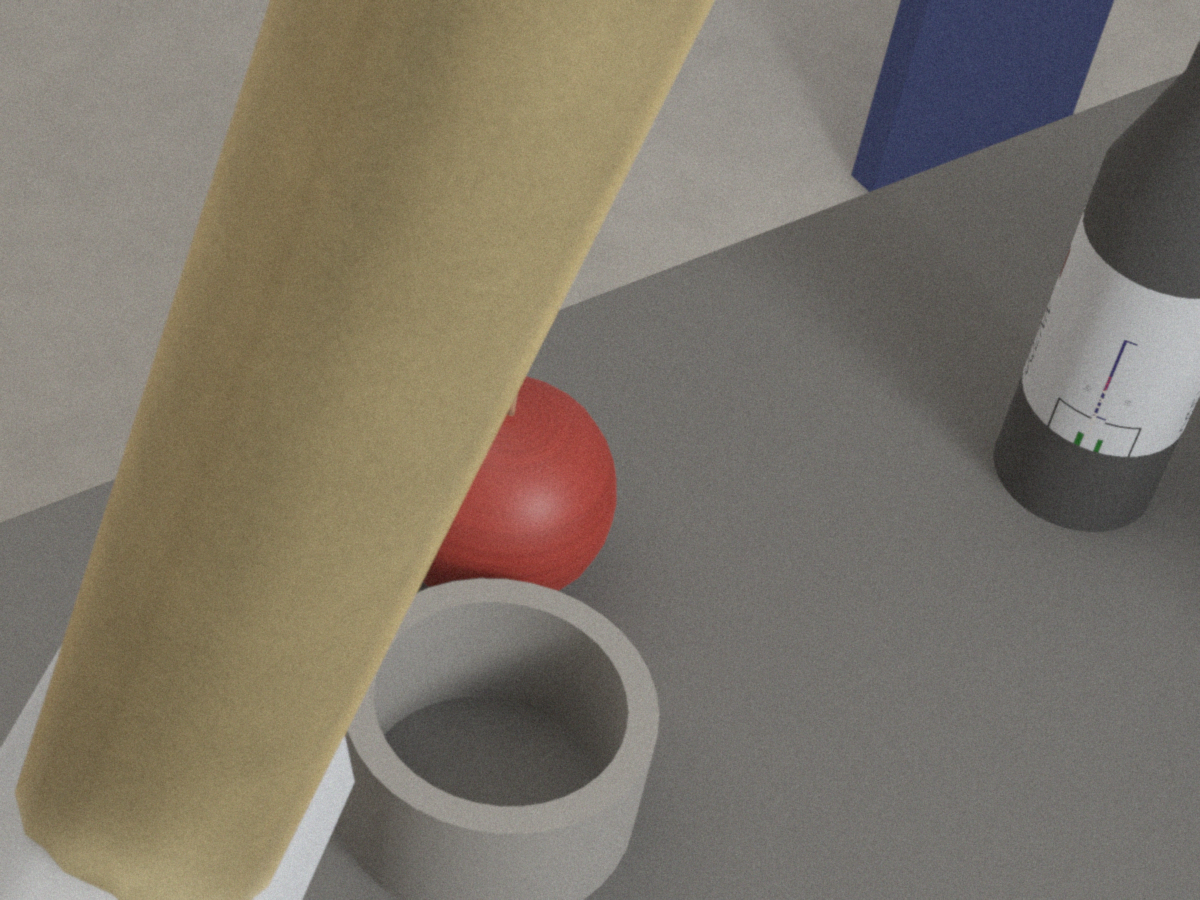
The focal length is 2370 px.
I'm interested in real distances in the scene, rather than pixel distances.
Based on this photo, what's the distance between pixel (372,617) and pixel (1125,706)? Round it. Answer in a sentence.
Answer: The distance is about 43 cm.
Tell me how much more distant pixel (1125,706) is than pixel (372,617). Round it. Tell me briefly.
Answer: Estimated 37 cm.
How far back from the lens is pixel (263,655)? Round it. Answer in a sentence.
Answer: That's 43 cm.
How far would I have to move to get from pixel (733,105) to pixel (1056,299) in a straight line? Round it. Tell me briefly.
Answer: About 158 cm, straight-line.
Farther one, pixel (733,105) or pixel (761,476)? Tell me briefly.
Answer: Pixel (733,105), by depth.
